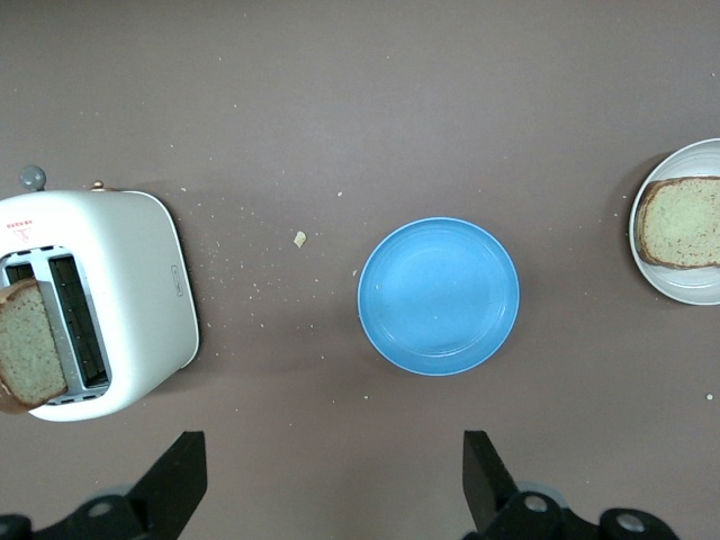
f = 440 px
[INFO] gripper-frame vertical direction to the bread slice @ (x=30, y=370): down
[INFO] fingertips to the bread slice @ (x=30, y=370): 0.353m
